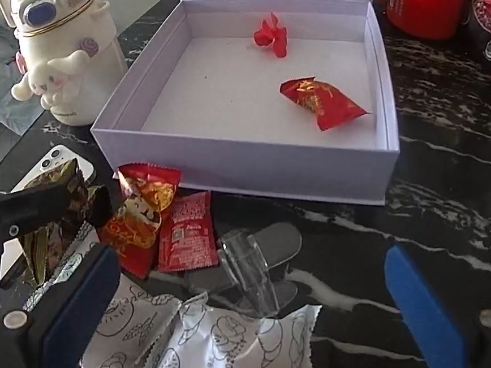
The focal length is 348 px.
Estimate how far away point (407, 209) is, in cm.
24.4
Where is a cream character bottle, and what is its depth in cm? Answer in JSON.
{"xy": [60, 39], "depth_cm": 25.7}
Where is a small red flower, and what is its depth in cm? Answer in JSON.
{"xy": [271, 33], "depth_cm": 37.0}
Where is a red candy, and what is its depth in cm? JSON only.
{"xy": [321, 104], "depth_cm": 28.2}
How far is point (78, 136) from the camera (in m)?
0.334
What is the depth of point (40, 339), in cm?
6.0
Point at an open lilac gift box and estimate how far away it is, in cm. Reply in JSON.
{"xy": [244, 169], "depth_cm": 24.7}
